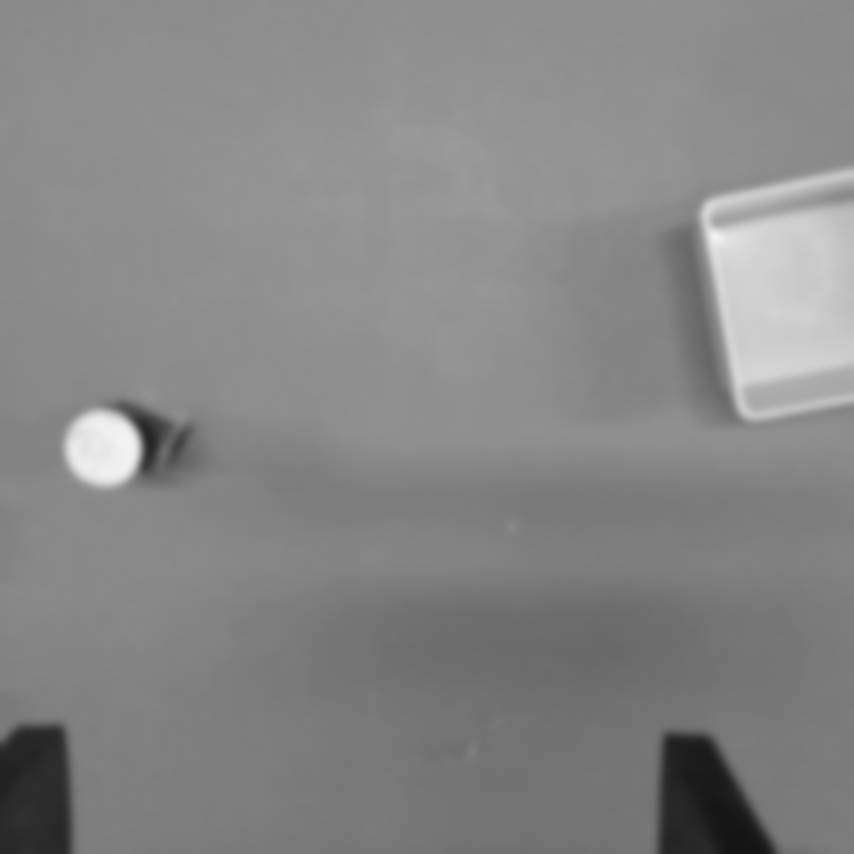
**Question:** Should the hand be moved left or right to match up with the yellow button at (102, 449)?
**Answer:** left

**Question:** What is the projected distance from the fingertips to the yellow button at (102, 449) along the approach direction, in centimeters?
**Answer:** 33.7 centimeters

